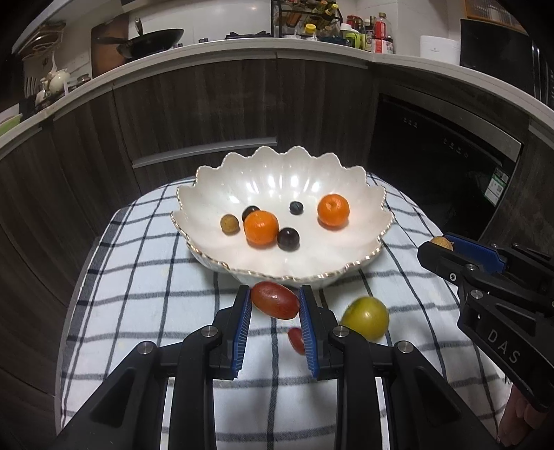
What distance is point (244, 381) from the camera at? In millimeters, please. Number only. 155
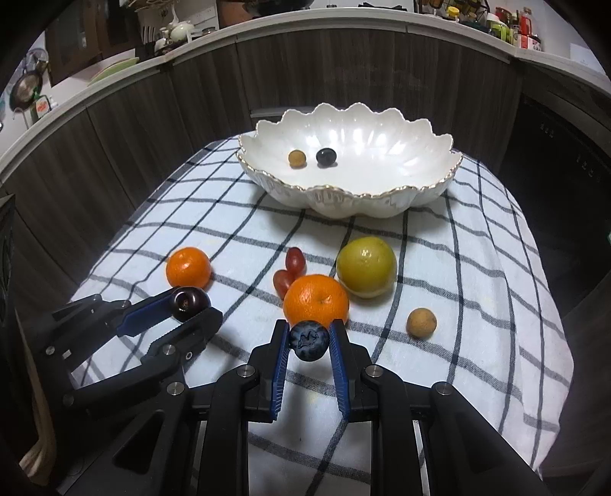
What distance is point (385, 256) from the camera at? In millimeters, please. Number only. 162
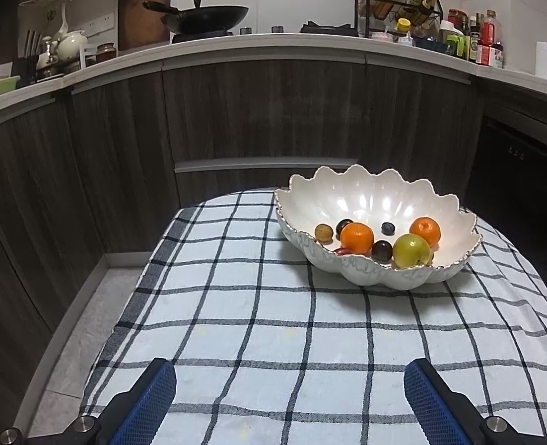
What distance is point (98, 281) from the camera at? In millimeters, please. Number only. 1047
